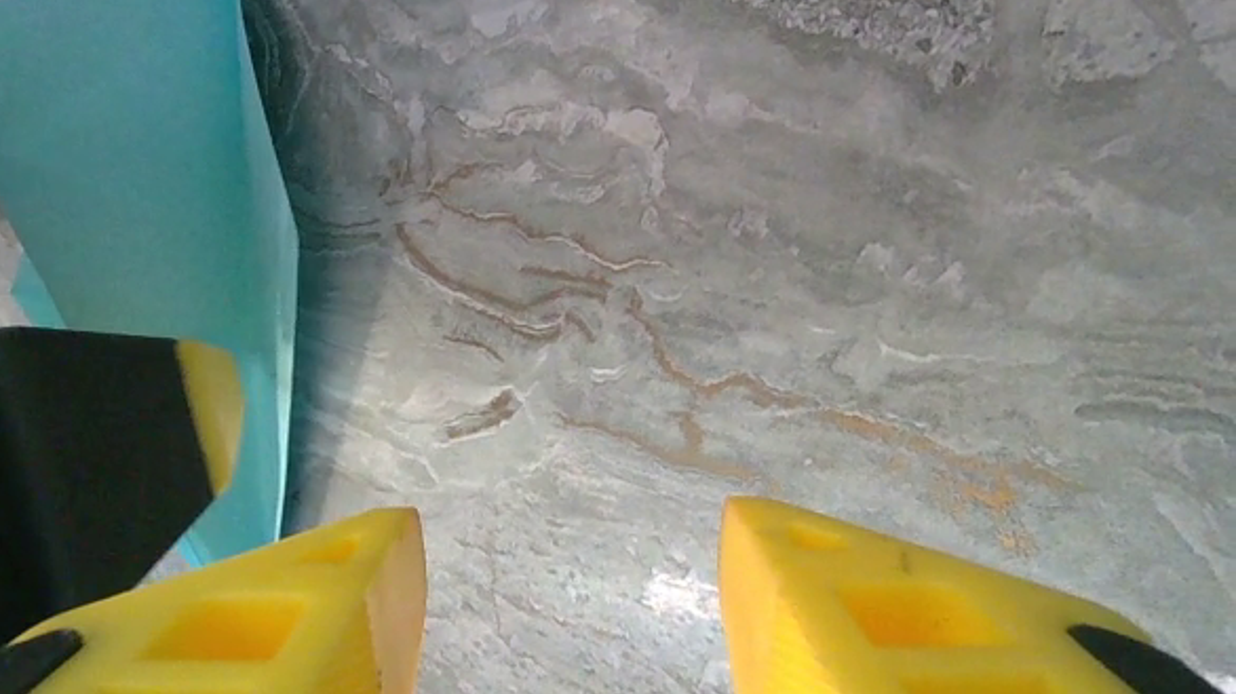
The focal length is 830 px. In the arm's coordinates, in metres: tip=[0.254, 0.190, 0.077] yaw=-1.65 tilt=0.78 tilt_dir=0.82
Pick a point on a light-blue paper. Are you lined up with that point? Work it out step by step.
Light-blue paper: pixel (100, 93)
Going straight down, the gripper lands at: (792, 434)
Error right in the image: about -0.177 m
Error up in the image: about 0.076 m
Image right, in the arm's axes = (cos(yaw), sin(yaw)) = (cos(-1.65), sin(-1.65)) = (-0.079, -0.997)
Image up, in the arm's axes = (-sin(yaw), cos(yaw)) = (0.997, -0.079)
Move = error right * image right + error up * image up = -0.177 * (-0.079, -0.997) + 0.076 * (0.997, -0.079) = (0.090, 0.170) m
New position = tip + move = (0.254, 0.190) + (0.090, 0.170) = (0.344, 0.360) m
Distance to move = sqrt(0.090^2 + 0.170^2) = 0.192 m
Lined up (within 0.02 m)? 0.192 >= 0.02, so no
